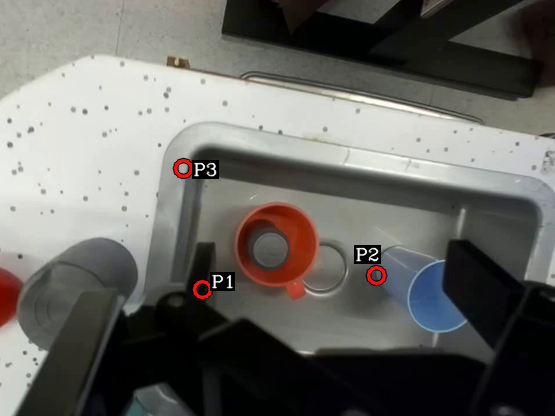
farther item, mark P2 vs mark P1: mark P2
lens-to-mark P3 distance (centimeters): 24.7
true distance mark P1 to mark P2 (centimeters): 23.9
